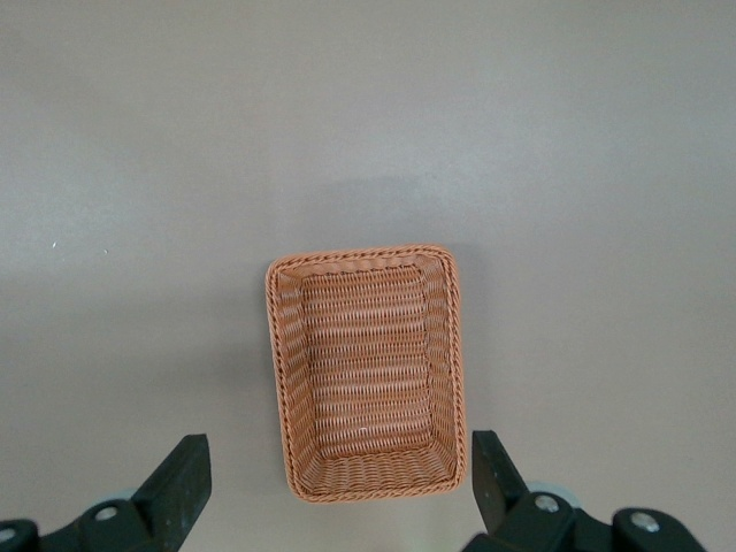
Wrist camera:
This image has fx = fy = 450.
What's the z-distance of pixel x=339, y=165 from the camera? about 60.6 centimeters
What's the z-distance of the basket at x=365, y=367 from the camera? about 64.1 centimeters
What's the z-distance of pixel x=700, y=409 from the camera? about 64.7 centimeters
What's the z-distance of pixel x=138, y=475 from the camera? about 65.6 centimeters
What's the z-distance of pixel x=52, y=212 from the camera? about 61.5 centimeters
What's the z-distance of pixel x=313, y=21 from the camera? about 58.2 centimeters
